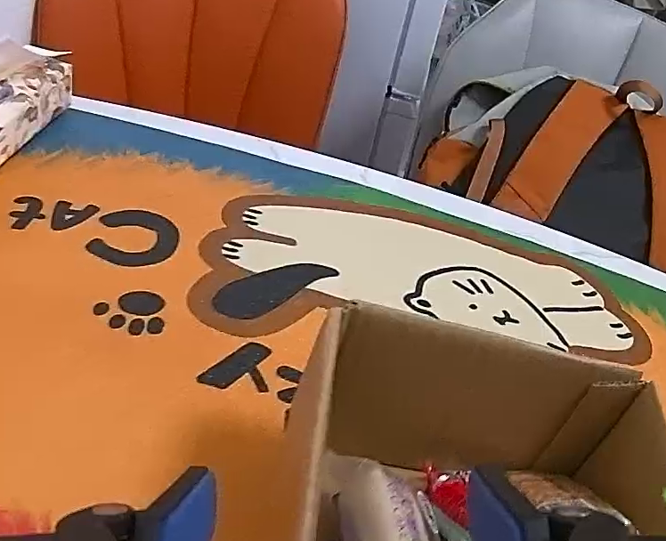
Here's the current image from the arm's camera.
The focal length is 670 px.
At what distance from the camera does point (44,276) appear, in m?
0.402
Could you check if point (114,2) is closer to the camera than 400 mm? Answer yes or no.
No
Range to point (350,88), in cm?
115.2
